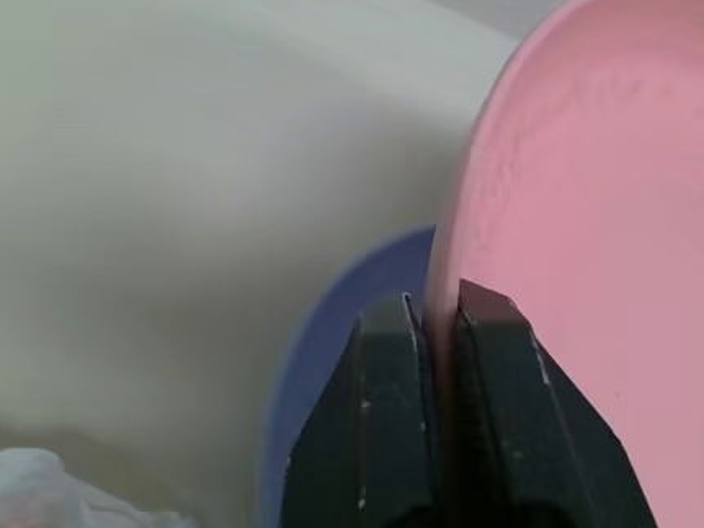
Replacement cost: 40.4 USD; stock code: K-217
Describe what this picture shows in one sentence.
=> A dark gripper holds the rim of a pink plate, with a blue round object behind it on a pale surface and something whitish in the bottom-left corner.
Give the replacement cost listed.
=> 40.4 USD
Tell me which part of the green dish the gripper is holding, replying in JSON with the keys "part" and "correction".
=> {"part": "rim", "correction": "The dish being held is pink, not green."}
how far apart point 667,79 and the pink plate at 677,259
Report lengths in centimetres. Leave out the unit.
=> 4.9
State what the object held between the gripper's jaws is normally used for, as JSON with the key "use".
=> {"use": "serving or holding food"}
Which is more close to camera, point 0,419 or point 330,391?
=> point 330,391
Let me check the distance from point 526,51 to point 657,131. Report lengths in centimetres. Leave out the unit.
=> 6.9
Let me know whether the pink plate at 677,259 is farther from the camera than 30 cm. Answer yes or no.
=> no
